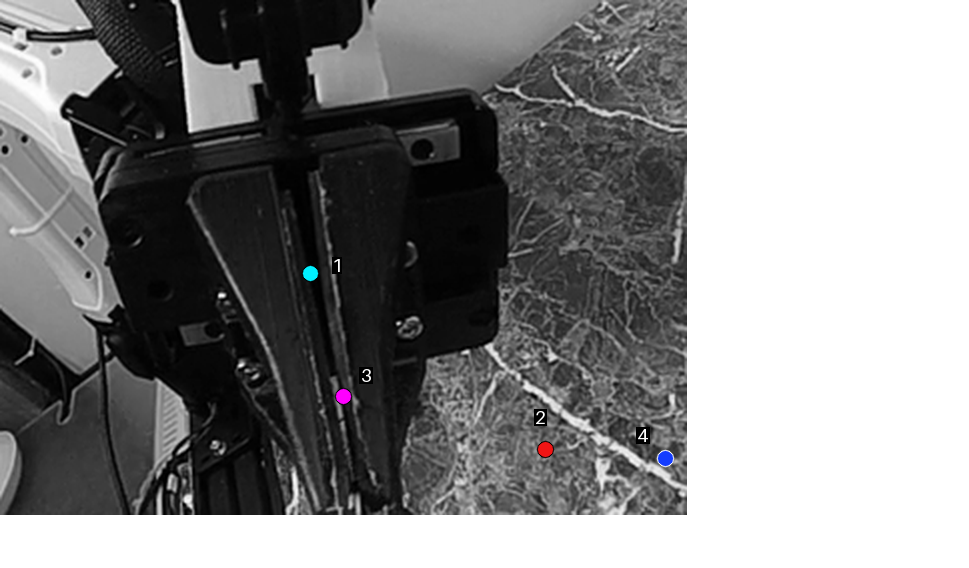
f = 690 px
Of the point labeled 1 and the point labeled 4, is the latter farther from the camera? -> yes
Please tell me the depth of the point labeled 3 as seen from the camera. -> approx. 11.5 cm
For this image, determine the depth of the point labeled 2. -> approx. 38.5 cm
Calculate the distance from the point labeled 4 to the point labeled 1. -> approx. 28.6 cm
